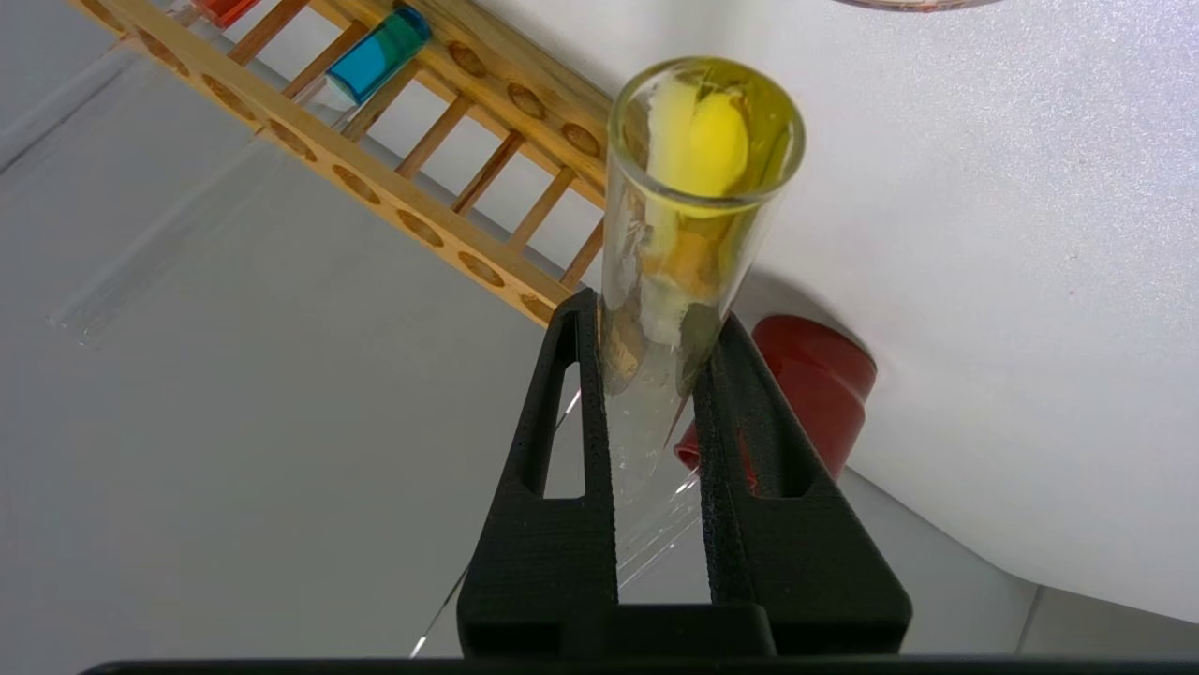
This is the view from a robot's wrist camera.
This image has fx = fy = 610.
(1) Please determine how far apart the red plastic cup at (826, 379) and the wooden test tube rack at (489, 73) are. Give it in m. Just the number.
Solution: 0.212
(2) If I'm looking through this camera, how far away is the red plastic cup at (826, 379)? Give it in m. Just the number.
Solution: 0.299
